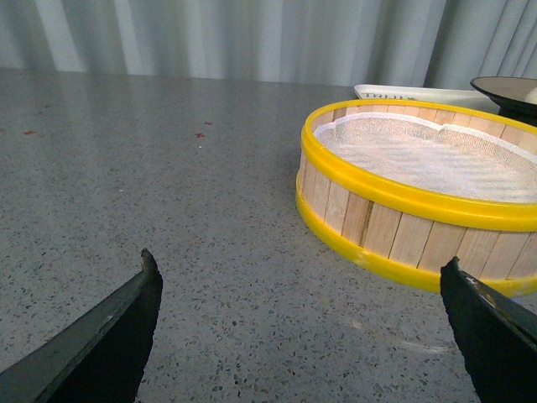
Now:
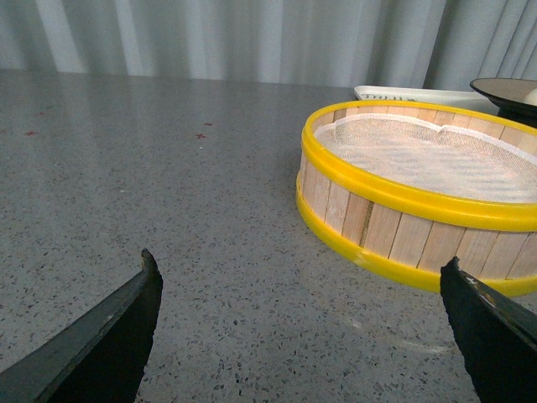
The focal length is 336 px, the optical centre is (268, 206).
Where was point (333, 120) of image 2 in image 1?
[333, 119]
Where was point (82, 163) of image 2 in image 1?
[81, 162]
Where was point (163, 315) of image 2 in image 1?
[161, 315]
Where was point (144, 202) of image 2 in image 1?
[143, 202]
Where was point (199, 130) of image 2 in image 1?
[198, 129]
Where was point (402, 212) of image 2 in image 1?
[402, 212]
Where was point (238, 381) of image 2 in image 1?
[237, 382]
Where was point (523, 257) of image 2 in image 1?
[525, 257]
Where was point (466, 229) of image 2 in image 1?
[466, 229]
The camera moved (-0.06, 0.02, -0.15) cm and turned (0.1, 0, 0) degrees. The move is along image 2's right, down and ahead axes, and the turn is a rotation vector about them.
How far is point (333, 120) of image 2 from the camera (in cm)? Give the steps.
Match in image 1: (333, 119)
Lens distortion: small
Corrected for the turn = (333, 119) rotated by (-0.1, 0, 0) degrees = (333, 120)
Disparity in x = 333 − 333 = 0 px, too small to triangulate
Depth ≈ 33.5 cm
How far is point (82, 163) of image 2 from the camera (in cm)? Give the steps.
Match in image 1: (81, 162)
Lens distortion: small
Corrected for the turn = (81, 162) rotated by (-0.1, 0, 0) degrees = (81, 163)
Disparity in x = 81 − 82 = -1 px, too small to triangulate
Depth ≈ 34.7 cm
